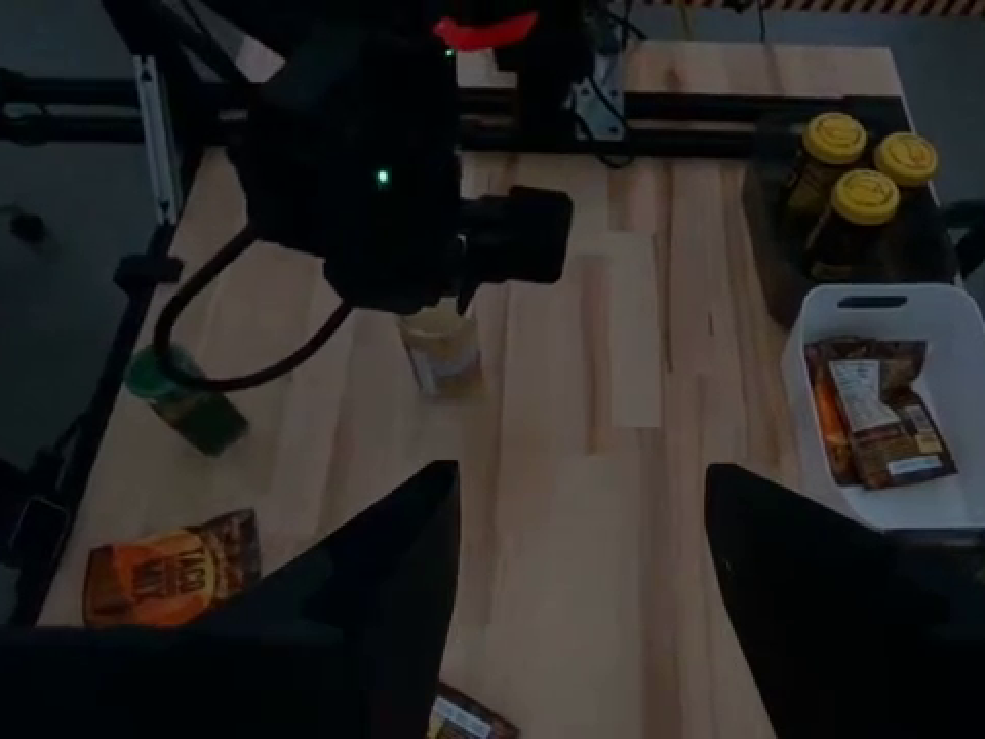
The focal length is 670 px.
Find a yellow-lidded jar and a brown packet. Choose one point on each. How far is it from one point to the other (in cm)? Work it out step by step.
Yellow-lidded jar: pixel (858, 214), depth ≈ 54.0 cm
Brown packet: pixel (899, 448), depth ≈ 52.3 cm
Offset across the image ≈ 19.1 cm
Depth offset = 54.0 - 52.3 = 1.7 cm
Distance = √(offset across the image² + depth offset²) = √(19.1² + 1.7²) = 19.2 cm
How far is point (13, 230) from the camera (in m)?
1.68
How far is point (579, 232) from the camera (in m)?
0.66
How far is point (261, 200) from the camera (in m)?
0.28
